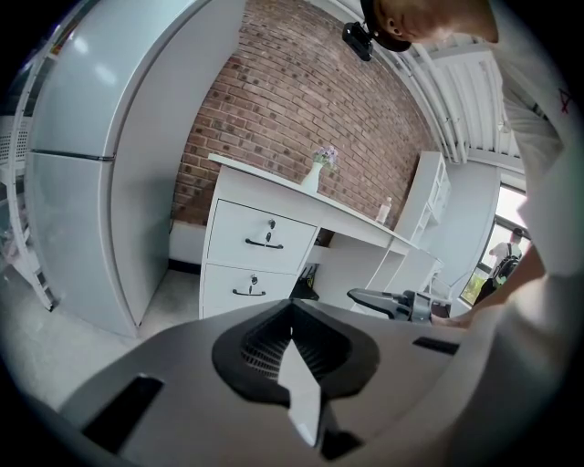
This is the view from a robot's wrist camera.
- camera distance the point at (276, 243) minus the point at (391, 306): 0.23 m
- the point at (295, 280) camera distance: 0.50 m
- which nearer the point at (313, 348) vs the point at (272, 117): the point at (313, 348)
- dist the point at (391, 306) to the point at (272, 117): 1.01 m
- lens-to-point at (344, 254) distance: 0.95 m
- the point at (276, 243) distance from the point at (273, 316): 0.33 m
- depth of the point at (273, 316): 0.08 m
